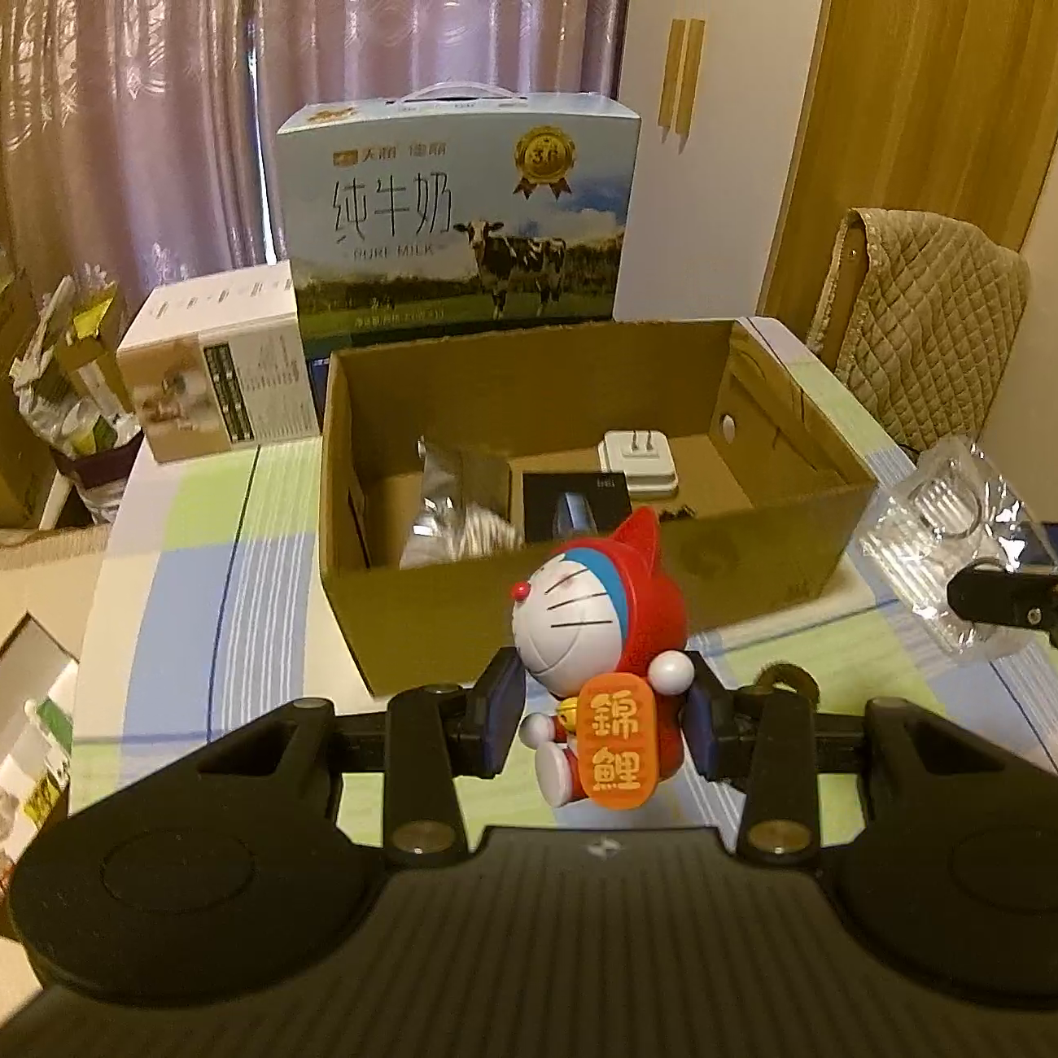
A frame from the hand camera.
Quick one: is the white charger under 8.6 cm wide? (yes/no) Yes
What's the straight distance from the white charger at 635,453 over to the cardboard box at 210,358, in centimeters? 37.9
